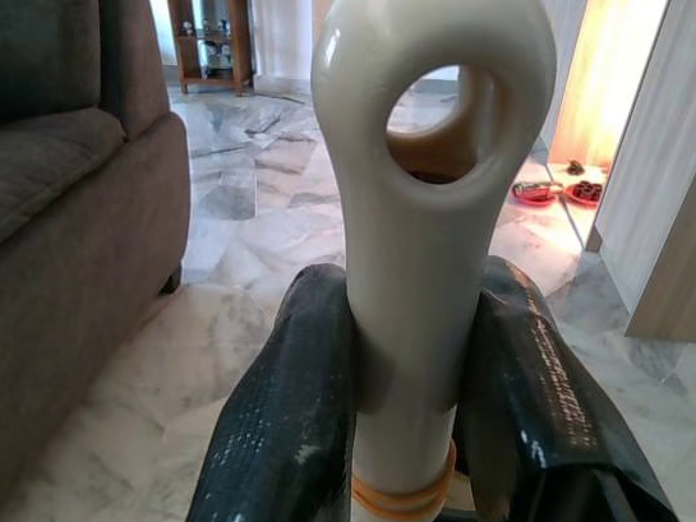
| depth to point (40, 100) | 870 millimeters |
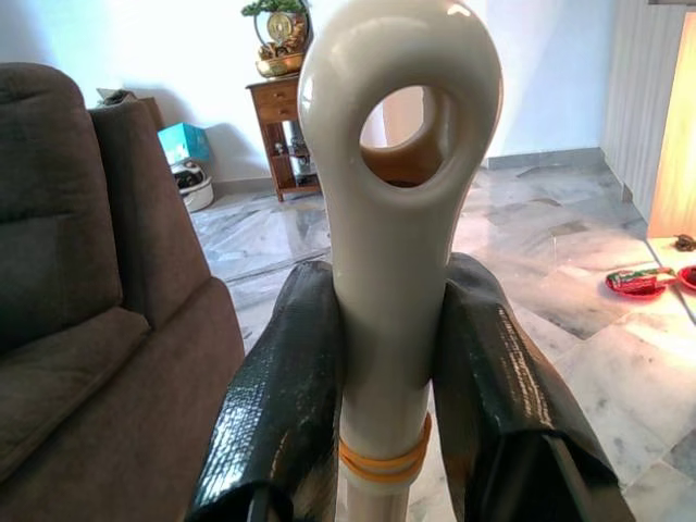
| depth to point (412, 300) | 76 millimeters |
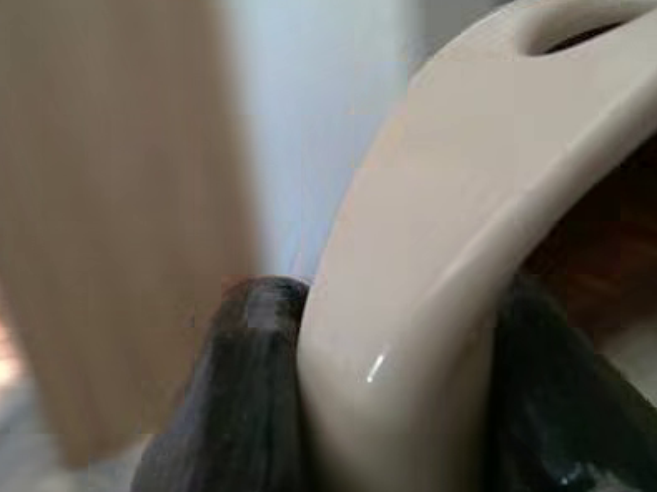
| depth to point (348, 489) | 67 millimeters |
